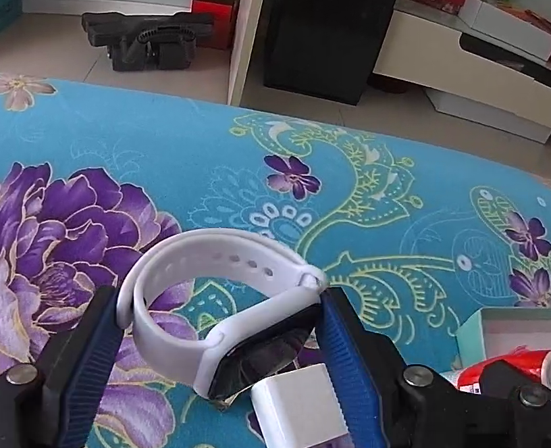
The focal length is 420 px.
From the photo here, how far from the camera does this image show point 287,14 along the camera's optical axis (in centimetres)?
109.1

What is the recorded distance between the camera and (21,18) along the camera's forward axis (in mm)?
1251

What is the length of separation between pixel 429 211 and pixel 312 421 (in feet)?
0.714

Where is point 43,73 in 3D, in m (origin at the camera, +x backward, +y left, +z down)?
(-1.047, 0.692, -0.449)

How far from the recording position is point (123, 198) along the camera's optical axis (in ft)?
0.900

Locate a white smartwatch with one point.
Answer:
[235,316]

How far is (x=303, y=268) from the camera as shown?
12.3 cm

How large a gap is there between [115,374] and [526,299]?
319 millimetres

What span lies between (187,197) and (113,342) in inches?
7.72

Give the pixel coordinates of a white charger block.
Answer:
(300, 407)

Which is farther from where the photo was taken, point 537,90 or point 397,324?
point 537,90

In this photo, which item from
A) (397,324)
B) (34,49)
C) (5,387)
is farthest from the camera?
(34,49)

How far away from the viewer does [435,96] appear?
1.459 metres

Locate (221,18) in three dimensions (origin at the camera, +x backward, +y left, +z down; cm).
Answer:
(-123.8, 16.5, -67.4)

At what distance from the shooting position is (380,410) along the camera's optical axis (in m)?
0.070

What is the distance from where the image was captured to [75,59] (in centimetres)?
112.7

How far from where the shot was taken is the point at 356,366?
0.275 feet

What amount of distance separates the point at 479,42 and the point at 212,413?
1424 mm

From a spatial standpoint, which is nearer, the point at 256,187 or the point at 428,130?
the point at 256,187
